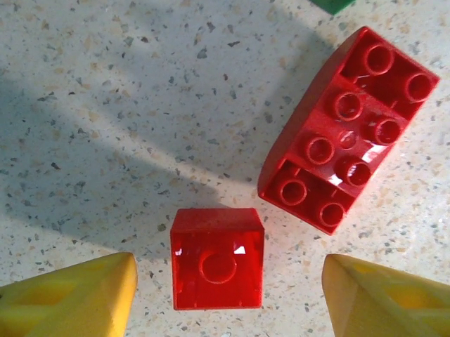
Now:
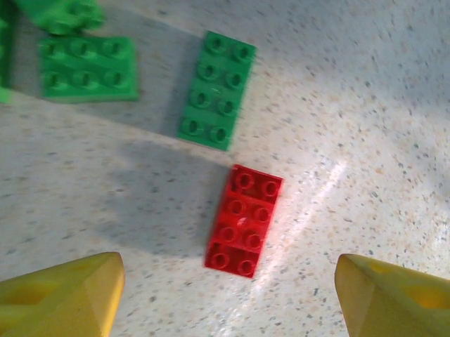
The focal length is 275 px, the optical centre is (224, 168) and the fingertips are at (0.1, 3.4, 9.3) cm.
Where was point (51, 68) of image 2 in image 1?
out of view
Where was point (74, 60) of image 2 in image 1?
out of view
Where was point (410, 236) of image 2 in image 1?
out of view
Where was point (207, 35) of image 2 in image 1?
out of view
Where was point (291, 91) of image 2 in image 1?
out of view
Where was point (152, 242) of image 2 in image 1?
[179, 141]
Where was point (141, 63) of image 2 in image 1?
out of view
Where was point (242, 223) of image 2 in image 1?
[343, 140]
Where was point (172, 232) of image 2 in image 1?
[213, 133]
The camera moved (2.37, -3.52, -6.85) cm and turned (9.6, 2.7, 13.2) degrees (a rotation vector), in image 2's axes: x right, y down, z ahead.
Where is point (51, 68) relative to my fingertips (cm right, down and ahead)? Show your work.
Match in image 1: out of view, so can't triangulate
Depth by eye ≈ 14.4 cm
Right of the camera ≈ -9.2 cm
Down from the camera ≈ -5.3 cm
Offset = (right, down, depth) - fingertips = (-9.2, -5.3, 14.4) - (0.1, 3.4, 9.3) = (-9.3, -8.7, 5.1) cm
Between the fingers? no
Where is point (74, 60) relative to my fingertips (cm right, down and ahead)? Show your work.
Match in image 1: out of view, so can't triangulate
Depth by eye ≈ 14.5 cm
Right of the camera ≈ -8.1 cm
Down from the camera ≈ -5.8 cm
Offset = (right, down, depth) - fingertips = (-8.1, -5.8, 14.5) - (0.1, 3.4, 9.3) = (-8.2, -9.2, 5.2) cm
Between the fingers? no
